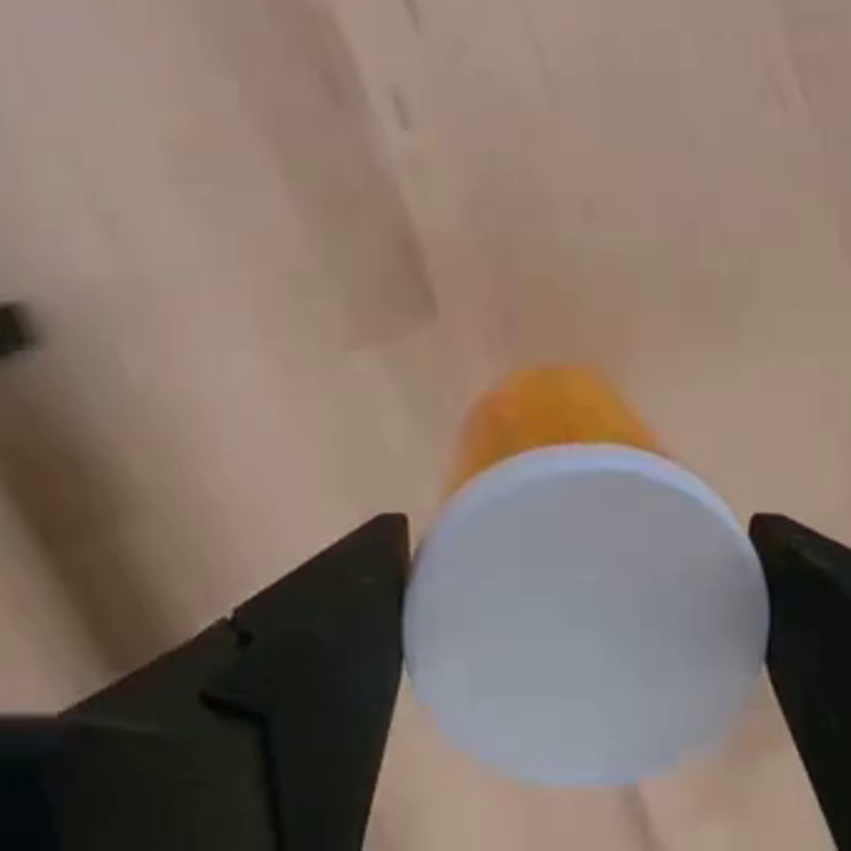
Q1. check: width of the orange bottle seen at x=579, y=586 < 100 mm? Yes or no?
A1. yes

